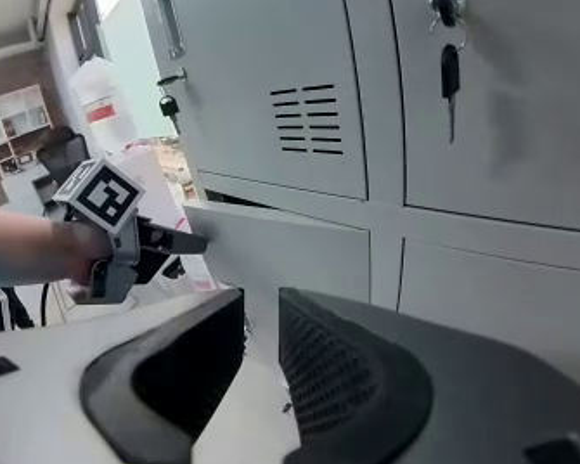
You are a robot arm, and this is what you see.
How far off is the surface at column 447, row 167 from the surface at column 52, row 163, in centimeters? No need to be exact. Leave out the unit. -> 295
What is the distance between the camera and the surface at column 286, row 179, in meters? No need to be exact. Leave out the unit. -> 0.27
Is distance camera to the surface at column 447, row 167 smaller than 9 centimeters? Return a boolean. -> false
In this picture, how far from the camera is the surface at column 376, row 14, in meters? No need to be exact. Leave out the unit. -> 0.13
